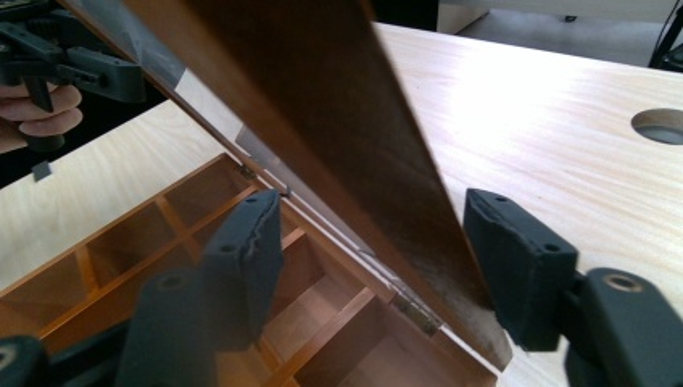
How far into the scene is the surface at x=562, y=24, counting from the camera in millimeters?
roughly 1787 mm
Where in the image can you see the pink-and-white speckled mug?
The camera can't see the pink-and-white speckled mug from here.
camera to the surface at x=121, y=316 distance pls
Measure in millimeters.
roughly 233 mm
